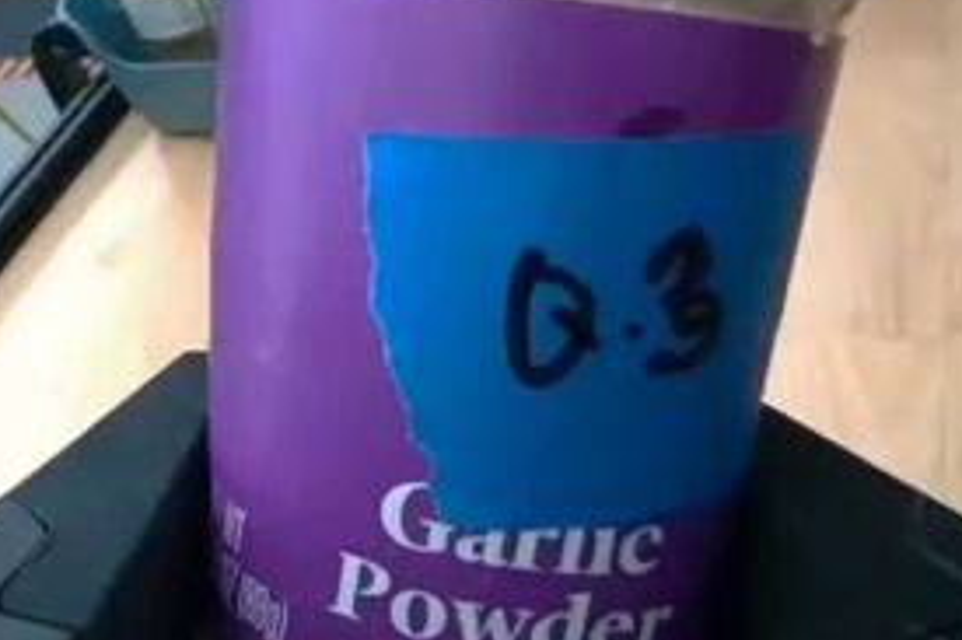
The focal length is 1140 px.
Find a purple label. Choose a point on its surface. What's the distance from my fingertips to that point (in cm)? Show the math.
Where the fingertips would meet: pixel (425, 422), depth ≈ 11.0 cm
Purple label: pixel (515, 159), depth ≈ 6.6 cm
Ahead = object depth − fingertip depth = 6.6 − 11.0 = -4.4 cm
Right of the fingertips ≈ 0.1 cm
Down from the fingertips ≈ -2.3 cm
Total distance = √(ahead² + right² + down²) = √((-4.4)² + 0.1² + (-2.3)²) = 5.0 cm
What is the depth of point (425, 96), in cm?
6.6
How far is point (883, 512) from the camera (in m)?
0.071
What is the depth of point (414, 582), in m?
0.072
